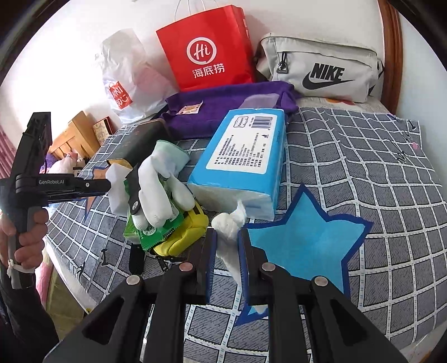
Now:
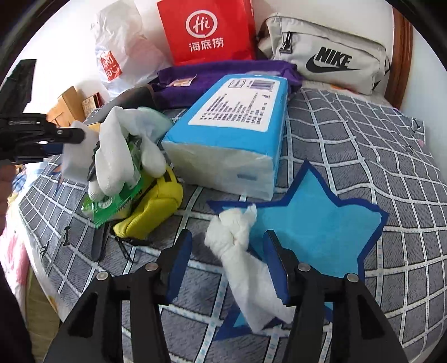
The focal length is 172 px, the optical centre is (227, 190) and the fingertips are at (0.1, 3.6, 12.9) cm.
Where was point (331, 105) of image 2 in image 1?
[325, 125]
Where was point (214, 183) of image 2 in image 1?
[228, 210]
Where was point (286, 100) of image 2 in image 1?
[284, 129]
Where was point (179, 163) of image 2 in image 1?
[202, 198]
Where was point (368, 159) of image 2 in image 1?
[356, 176]
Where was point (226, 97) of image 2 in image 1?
[233, 138]
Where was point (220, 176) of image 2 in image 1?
[232, 206]
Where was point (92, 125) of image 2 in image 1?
[116, 160]
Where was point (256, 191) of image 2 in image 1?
[261, 215]
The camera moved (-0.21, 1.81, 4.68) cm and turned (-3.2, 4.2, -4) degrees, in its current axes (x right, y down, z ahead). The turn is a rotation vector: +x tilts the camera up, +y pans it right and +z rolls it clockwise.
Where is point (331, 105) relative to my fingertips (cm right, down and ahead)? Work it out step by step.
In image 1: (325, 125)
Lens distortion: too large to triangulate
Estimated depth: about 22.5 cm
Right of the camera: about 17.4 cm
Down from the camera: about -14.2 cm
Offset = (right, down, depth) - fingertips = (17.4, -14.2, 22.5) - (0.1, 3.6, 12.9) = (17.3, -17.8, 9.6) cm
Between the fingers? no
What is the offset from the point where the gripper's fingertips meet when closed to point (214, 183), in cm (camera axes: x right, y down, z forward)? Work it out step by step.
In image 1: (228, 210)
Lens distortion: small
Without the rotation = (228, 210) rotated by (3.2, -4.2, 4) degrees = (214, 200)
Shift in y = 200 - 183 = 17 px
Pixels from centre = 200 - 190 = 10 px
Depth = (focal length * move down - pixels from centre * move ahead) / shift = (172 * 1.81 - 10 * 4.68) / 17 = (311.32 - 46.8) / 17 = 264.52 / 17 = 15.6 cm
Right of the camera = (x - centre x) * depth / focal length = (214 - 227) * 15.6 / 172 = -1.2 cm
Down from the camera = (y - centre y) * depth / focal length = (183 - 190) * 15.6 / 172 = -0.6 cm
Offset = (right, down, depth) - fingertips = (-1.2, -0.6, 15.6) - (0.1, 3.6, 12.9) = (-1.3, -4.2, 2.7) cm
Between the fingers? no
